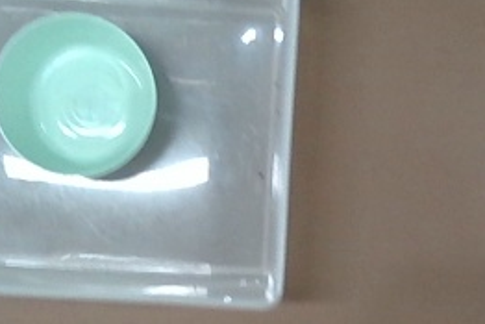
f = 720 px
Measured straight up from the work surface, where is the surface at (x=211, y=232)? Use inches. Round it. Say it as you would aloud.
zero inches
